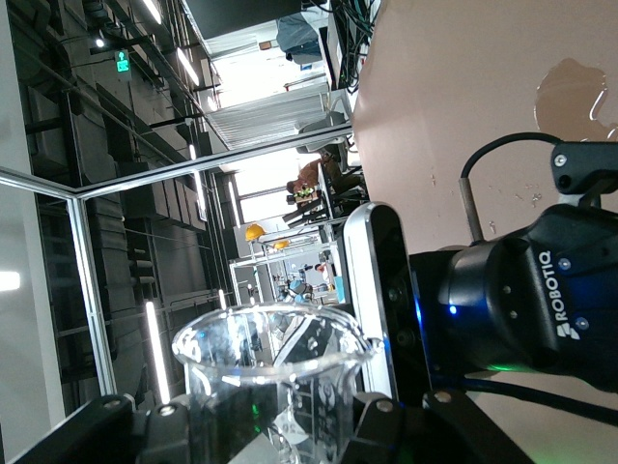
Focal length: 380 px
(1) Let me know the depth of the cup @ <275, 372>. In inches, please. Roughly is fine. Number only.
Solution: 4
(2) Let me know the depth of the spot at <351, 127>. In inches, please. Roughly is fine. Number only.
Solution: 59
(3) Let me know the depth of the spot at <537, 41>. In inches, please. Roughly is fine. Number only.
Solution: 15
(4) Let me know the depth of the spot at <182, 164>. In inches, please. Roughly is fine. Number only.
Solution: 58
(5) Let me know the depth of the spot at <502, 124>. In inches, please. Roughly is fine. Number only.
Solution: 18
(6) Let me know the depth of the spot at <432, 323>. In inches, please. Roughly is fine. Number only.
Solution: 7
